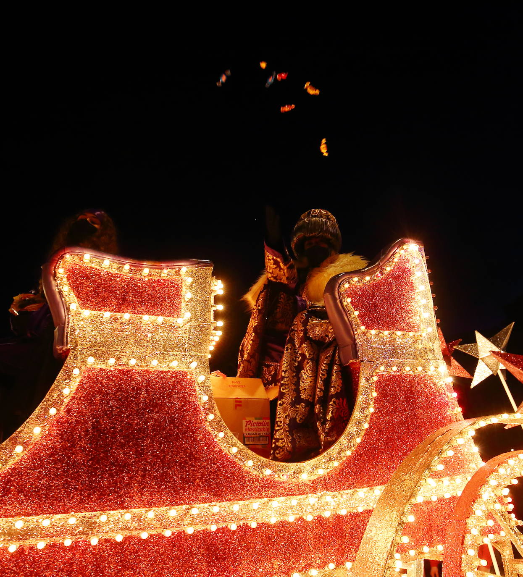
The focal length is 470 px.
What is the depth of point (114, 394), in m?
1.620
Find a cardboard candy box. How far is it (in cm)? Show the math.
Pixel: (245, 410)
Edge pixels: (226, 376), (268, 456)
Size in pixels = sqrt((268 - 226)**2 + (456 - 376)**2) = 90 px
Real size ~ 47.7 cm
Depth = focal length * real size / size in pixels = 470 * 47.7 / 90 = 249.1 cm
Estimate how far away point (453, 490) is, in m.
1.945
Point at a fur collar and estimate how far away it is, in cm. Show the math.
Pixel: (313, 278)
Edge pixels: (243, 300), (366, 260)
Size in pixels = sqrt((366 - 243)**2 + (300 - 260)**2) = 129 px
Real size ~ 85.2 cm
Depth = focal length * real size / size in pixels = 470 * 85.2 / 129 = 310.4 cm
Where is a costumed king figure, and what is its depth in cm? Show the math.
Pixel: (300, 337)
Edge pixels: (300, 217), (300, 460)
Size in pixels = 460 - 217 = 243 px
Real size ~ 137.5 cm
Depth = focal length * real size / size in pixels = 470 * 137.5 / 243 = 265.9 cm
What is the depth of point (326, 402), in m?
2.288
